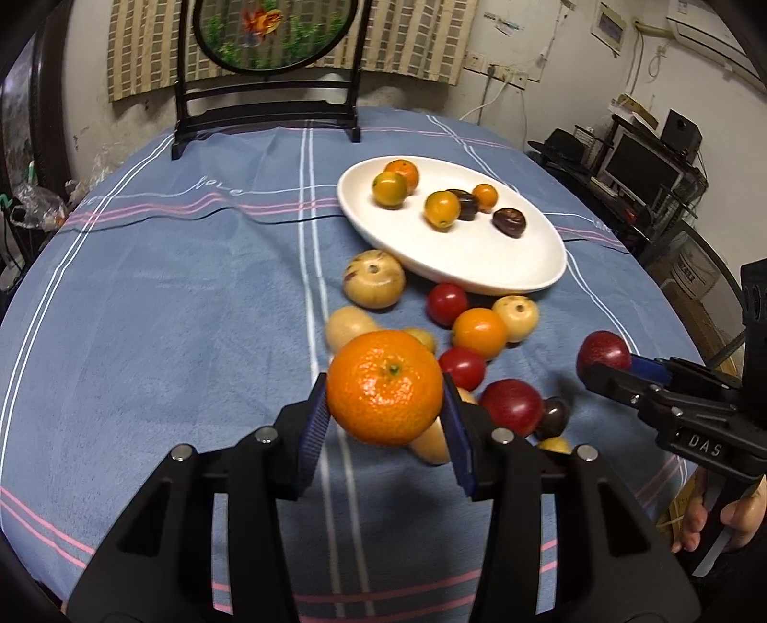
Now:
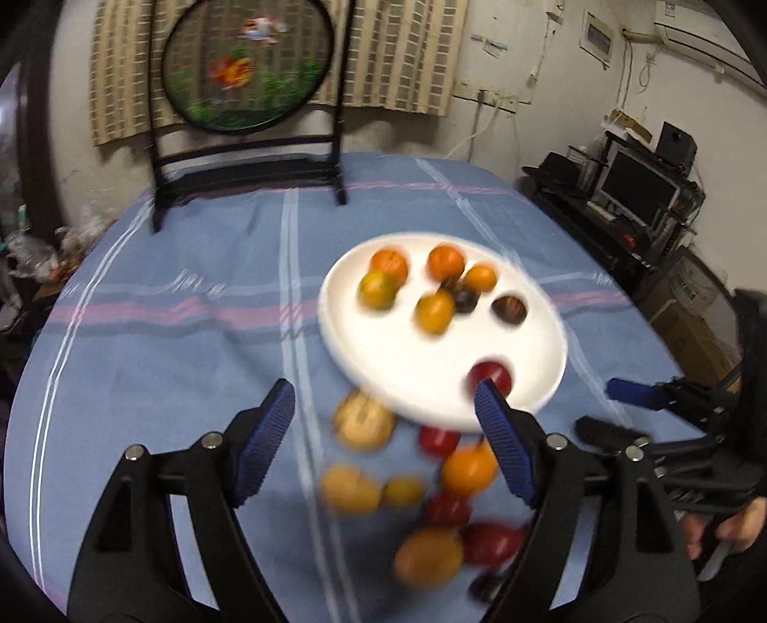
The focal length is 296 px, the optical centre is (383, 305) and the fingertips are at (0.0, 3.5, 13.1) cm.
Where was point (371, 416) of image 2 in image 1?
[384, 267]
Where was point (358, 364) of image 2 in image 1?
[372, 233]
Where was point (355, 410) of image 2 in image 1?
[368, 262]
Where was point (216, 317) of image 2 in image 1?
[236, 206]
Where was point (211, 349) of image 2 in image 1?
[230, 222]
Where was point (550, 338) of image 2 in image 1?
[549, 243]
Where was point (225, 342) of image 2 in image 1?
[244, 219]
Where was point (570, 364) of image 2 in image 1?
[569, 271]
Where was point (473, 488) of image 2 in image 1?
[485, 343]
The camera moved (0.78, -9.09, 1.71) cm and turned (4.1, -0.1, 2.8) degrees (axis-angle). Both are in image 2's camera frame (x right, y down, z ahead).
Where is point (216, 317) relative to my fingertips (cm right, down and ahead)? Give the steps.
Match in image 1: (236, 206)
Lens distortion: too large to triangulate
Estimated depth ≈ 26.3 cm
Right of the camera ≈ -16.7 cm
Down from the camera ≈ 1.3 cm
Offset = (right, down, depth) - fingertips = (-16.7, 1.3, 26.3) - (0.0, 3.5, 13.1) = (-16.7, -2.2, 13.2) cm
Is that point where the fingertips would close? no
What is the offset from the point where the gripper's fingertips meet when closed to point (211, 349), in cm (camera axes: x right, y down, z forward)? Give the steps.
Match in image 1: (230, 222)
Lens distortion: too large to triangulate
Estimated depth ≈ 23.2 cm
Right of the camera ≈ -15.5 cm
Down from the camera ≈ 4.0 cm
Offset = (right, down, depth) - fingertips = (-15.5, 4.0, 23.2) - (0.0, 3.5, 13.1) = (-15.5, 0.5, 10.1) cm
Is that point where the fingertips would close? no
